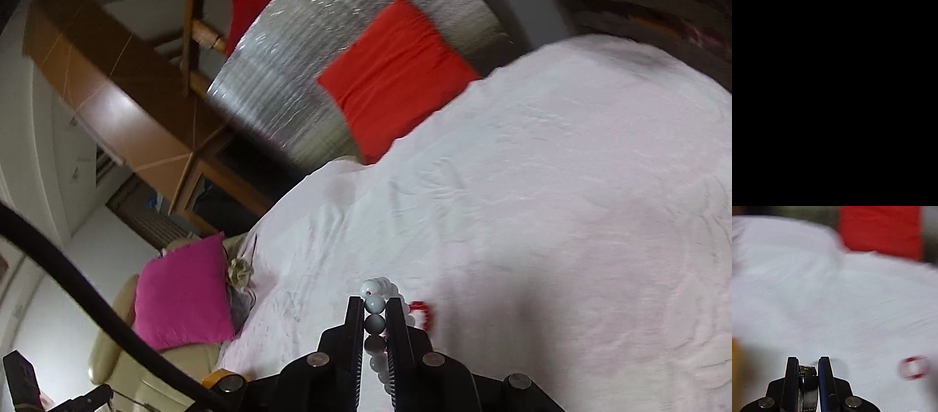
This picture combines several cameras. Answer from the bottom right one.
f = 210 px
camera to the surface at <739, 219> distance pls
Roughly is fine. Answer in a sentence. The camera is separated from the surface at <739, 219> by 69 centimetres.
Which is further off, the red cushion at <880, 216> or the surface at <831, 388>? Answer in a sentence. Of the red cushion at <880, 216> and the surface at <831, 388>, the more distant from the viewpoint is the red cushion at <880, 216>.
As seen in the photo, which lies farther from the camera: the surface at <905, 259> or the surface at <791, 403>? Answer in a sentence. Given the surface at <905, 259> and the surface at <791, 403>, the farther one from the lens is the surface at <905, 259>.
Who is nearer to the camera, the surface at <916, 314> or the surface at <932, 263>? Answer in a sentence. Looking at the surface at <916, 314> and the surface at <932, 263>, the camera sits closer to the surface at <916, 314>.
Tell me the distance from the viewpoint to the surface at <877, 379>. Roughly is fine. Answer in a sentence. The camera sees the surface at <877, 379> at a depth of 40 centimetres.
How far is the red cushion at <880, 216> to the surface at <791, 403>? Roughly is fine. Reply in plain English. Straight-line distance, the red cushion at <880, 216> to the surface at <791, 403>: 91 centimetres.
